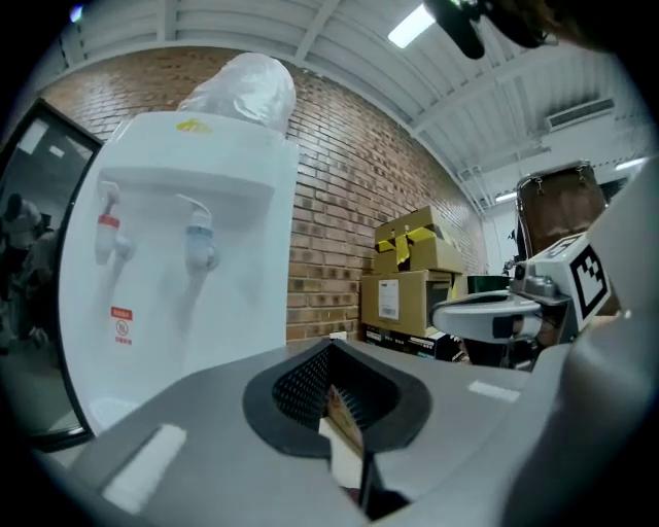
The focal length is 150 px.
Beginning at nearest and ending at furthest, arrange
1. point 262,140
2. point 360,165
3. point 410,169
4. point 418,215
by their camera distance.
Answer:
point 262,140 → point 418,215 → point 360,165 → point 410,169

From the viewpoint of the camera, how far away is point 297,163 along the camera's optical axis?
0.633ft

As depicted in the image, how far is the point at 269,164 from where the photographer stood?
170 mm

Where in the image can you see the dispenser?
[176,238]

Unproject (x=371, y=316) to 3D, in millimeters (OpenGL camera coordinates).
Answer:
(191, -237, -649)

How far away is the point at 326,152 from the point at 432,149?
2.228m

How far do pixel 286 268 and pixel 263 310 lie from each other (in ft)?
0.188

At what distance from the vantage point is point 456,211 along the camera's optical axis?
1.799 metres

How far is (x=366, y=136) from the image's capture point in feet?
3.179

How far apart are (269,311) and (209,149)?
202 mm

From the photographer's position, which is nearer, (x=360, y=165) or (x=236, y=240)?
(x=236, y=240)

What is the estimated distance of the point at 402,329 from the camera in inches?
19.99

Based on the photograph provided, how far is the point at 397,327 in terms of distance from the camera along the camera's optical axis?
0.524 meters

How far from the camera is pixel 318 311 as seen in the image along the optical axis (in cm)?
63.1

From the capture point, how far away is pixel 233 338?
153mm

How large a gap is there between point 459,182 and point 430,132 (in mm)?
1235

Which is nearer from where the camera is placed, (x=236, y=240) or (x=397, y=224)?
(x=236, y=240)

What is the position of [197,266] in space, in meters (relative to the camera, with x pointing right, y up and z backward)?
(-0.114, -0.003, -0.113)
